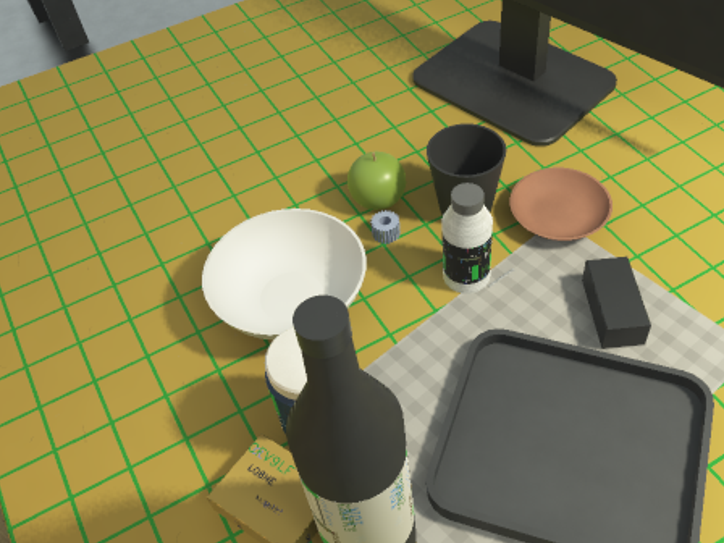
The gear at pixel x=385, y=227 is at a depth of 848 mm.
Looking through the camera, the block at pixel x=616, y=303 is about 739 mm away.
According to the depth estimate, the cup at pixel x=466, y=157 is 871 mm from the camera.
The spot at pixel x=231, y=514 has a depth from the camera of 652 mm.
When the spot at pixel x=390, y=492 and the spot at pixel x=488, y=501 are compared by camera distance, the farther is the spot at pixel x=488, y=501.
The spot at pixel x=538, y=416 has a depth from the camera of 705 mm.
